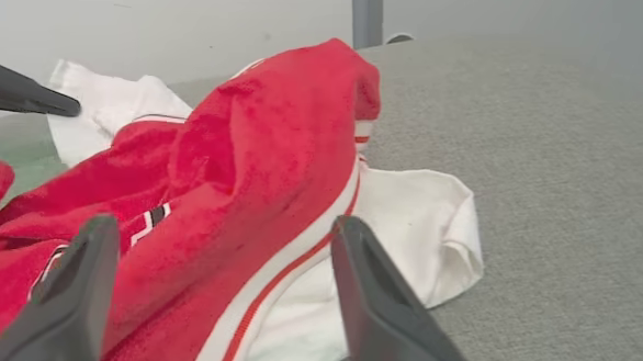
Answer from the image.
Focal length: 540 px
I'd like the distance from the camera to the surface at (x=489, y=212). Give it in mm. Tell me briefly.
The surface at (x=489, y=212) appears at a camera distance of 286 millimetres.

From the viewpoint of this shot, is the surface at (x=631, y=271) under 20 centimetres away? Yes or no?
No.

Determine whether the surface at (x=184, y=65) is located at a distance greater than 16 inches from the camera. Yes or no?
Yes.

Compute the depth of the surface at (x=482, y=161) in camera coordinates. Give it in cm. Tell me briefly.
The surface at (x=482, y=161) has a depth from the camera of 32.2 centimetres.

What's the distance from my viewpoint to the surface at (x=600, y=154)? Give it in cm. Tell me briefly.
Looking through the camera, the surface at (x=600, y=154) is about 32.8 centimetres away.

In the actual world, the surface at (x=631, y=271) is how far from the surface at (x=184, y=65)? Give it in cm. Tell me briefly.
A string stretched from the surface at (x=631, y=271) to the surface at (x=184, y=65) would measure 50.8 centimetres.

